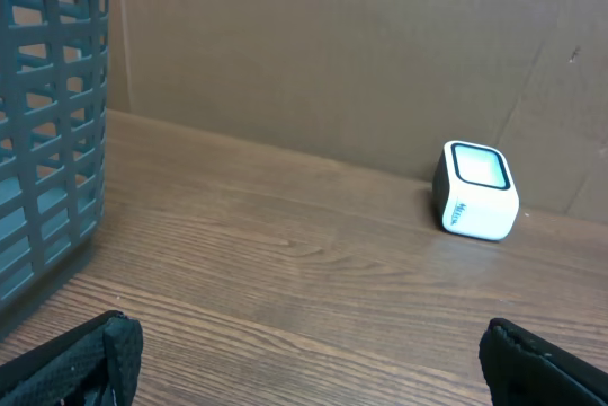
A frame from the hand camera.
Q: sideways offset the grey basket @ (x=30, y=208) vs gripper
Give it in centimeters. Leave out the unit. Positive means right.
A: -17.3
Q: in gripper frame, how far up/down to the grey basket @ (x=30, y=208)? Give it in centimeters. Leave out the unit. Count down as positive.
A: 3.1
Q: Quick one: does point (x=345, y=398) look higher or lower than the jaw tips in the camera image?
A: lower
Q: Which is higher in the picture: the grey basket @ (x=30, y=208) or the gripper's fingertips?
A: the grey basket @ (x=30, y=208)
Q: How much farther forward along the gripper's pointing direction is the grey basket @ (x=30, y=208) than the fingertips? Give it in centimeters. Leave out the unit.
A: 13.3
